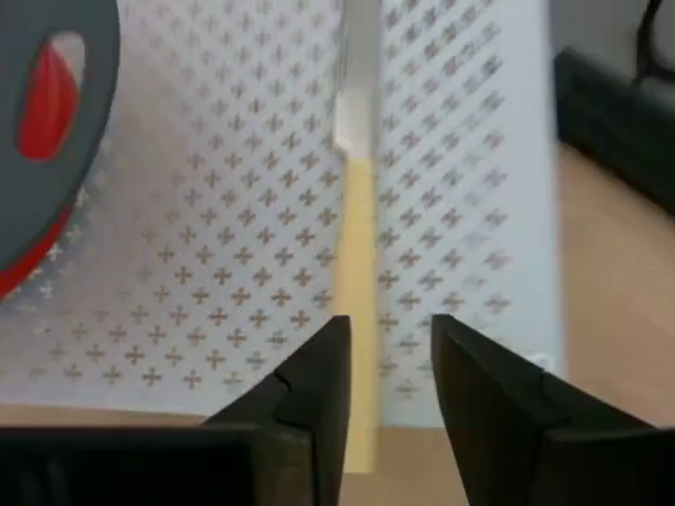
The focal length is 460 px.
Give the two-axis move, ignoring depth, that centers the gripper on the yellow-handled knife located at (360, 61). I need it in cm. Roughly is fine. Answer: left by 0 cm, then up by 7 cm
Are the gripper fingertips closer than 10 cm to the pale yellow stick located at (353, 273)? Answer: yes
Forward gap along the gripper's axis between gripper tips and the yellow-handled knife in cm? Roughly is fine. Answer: 11 cm
